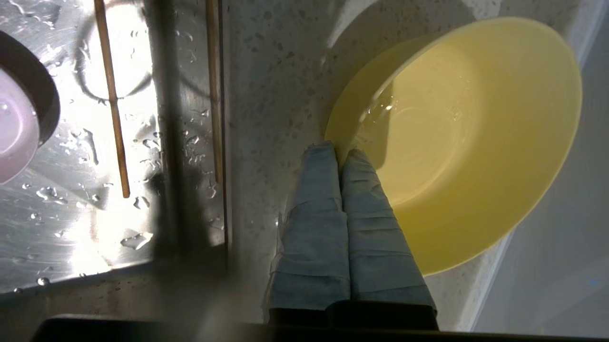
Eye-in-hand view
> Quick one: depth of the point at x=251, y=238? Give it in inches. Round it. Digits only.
7
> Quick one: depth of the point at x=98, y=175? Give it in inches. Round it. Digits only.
12
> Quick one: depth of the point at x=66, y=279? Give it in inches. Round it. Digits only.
13
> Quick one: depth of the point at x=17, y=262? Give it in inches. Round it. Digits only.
12
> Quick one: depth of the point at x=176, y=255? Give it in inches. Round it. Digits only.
15
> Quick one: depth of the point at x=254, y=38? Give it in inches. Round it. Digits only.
5
